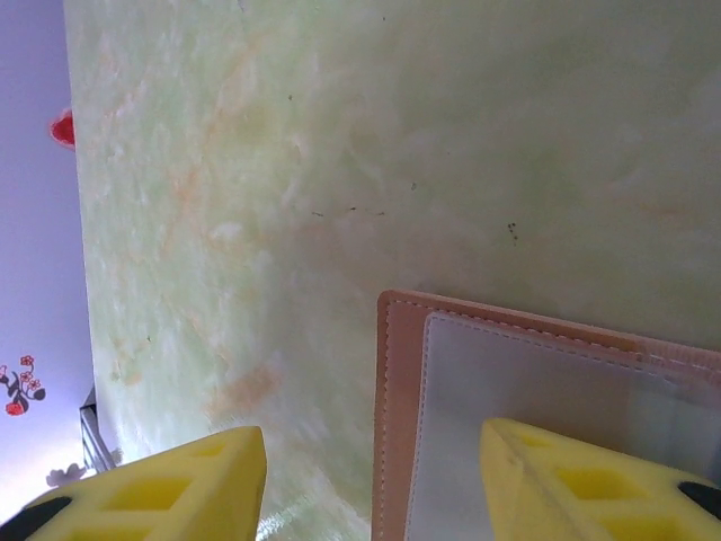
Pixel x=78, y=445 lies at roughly 21 in from the camera.
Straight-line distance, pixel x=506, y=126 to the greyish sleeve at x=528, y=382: 2 in.
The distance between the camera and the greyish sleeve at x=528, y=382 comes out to 4 in.
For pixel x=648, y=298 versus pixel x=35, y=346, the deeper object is pixel x=35, y=346.
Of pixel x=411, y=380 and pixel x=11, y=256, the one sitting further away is pixel x=11, y=256.
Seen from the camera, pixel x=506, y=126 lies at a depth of 4 in.
